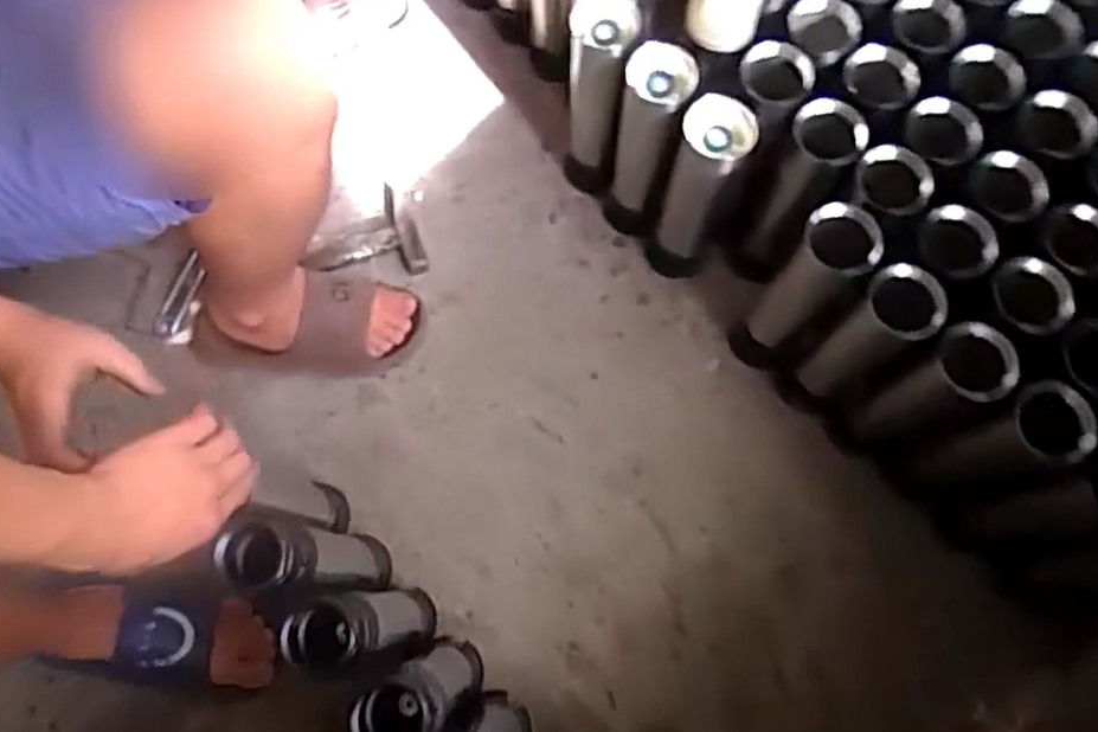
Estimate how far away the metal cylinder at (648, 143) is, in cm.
91.0
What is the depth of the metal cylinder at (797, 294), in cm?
85.9
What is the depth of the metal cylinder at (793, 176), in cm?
87.8
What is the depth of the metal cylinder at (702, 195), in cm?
89.6
